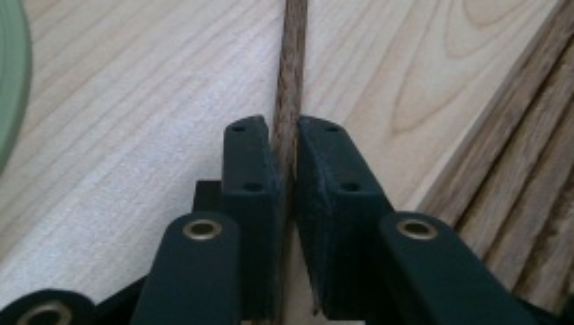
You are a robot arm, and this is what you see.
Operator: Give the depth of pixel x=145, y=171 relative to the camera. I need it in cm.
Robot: 11.2 cm
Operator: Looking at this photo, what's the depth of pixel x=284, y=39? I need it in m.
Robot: 0.132 m
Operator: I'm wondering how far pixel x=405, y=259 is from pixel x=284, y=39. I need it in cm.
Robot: 8.4 cm
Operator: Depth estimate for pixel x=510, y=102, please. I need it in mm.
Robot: 130 mm
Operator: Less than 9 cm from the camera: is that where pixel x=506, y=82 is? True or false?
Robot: false
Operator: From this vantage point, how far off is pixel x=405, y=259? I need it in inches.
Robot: 2.6 in
